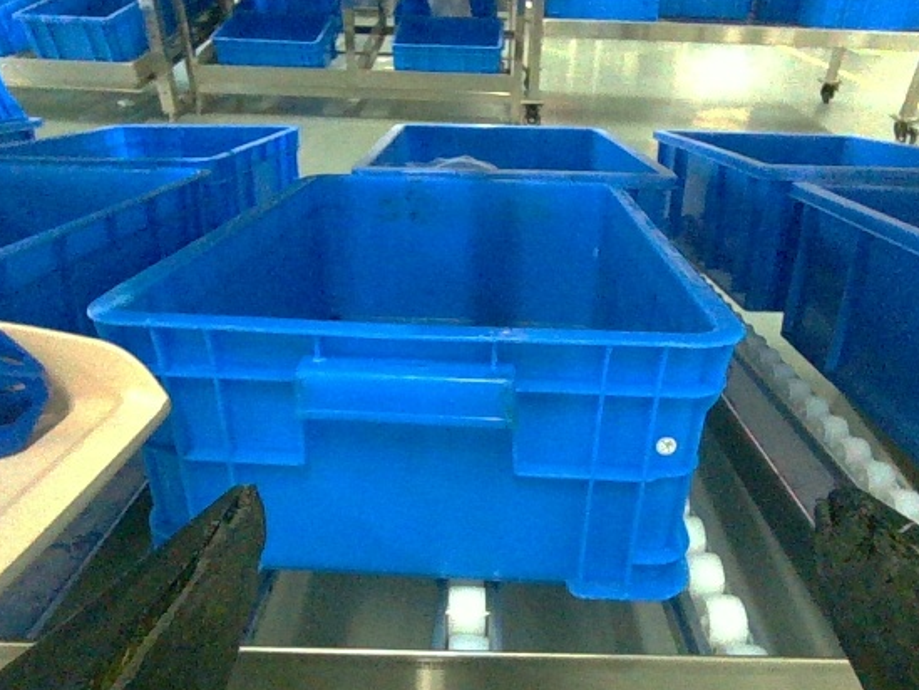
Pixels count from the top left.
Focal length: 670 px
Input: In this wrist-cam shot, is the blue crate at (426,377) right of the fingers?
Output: nope
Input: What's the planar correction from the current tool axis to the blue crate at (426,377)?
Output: left: 3.3 cm; down: 9.2 cm
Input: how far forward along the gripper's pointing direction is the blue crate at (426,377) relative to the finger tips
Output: approximately 18.4 cm
